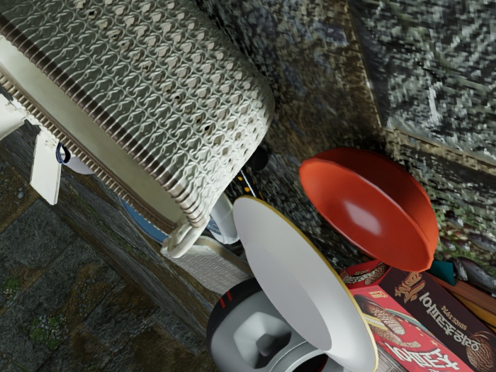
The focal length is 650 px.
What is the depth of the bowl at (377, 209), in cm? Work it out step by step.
Edges: (301, 164), (430, 267)
Physical span parallel to the image plane ≈ 12.5 cm
Apparent span = sqrt((430 - 301)^2 + (267 - 164)^2) = 165 px
Distance from the camera = focal length * physical span / apparent span = 650 * 12.5 / 165 = 49.2 cm
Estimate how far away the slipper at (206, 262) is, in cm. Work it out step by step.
Edges: (167, 239), (232, 287)
Physical span parallel to the image plane ≈ 12.2 cm
Apparent span = sqrt((232 - 167)^2 + (287 - 239)^2) = 81 px
Distance from the camera = focal length * physical span / apparent span = 650 * 12.2 / 81 = 97.9 cm
